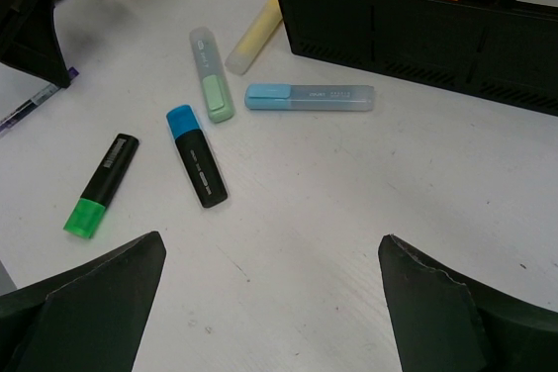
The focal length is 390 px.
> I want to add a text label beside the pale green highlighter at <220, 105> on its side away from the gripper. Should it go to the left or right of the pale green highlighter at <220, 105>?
Left.
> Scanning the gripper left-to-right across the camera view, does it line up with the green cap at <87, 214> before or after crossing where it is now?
Before.
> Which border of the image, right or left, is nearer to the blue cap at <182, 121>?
Left.
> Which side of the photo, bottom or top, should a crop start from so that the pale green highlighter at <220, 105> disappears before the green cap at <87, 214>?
Top.
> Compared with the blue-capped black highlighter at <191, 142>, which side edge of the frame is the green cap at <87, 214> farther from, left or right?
Right.
